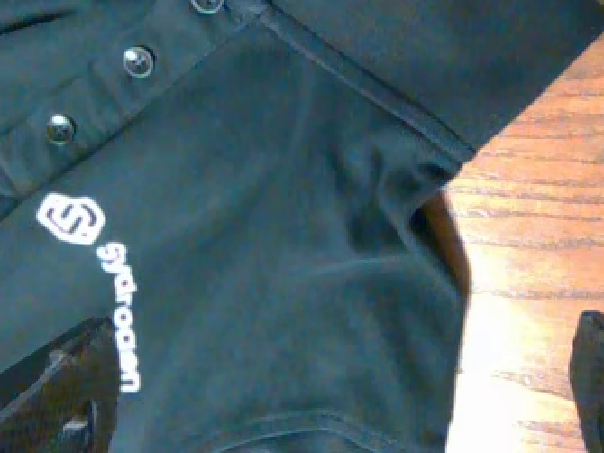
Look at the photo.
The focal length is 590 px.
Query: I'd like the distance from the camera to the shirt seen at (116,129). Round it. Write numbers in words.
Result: Twenty-two centimetres
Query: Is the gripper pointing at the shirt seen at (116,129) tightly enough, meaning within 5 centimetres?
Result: No
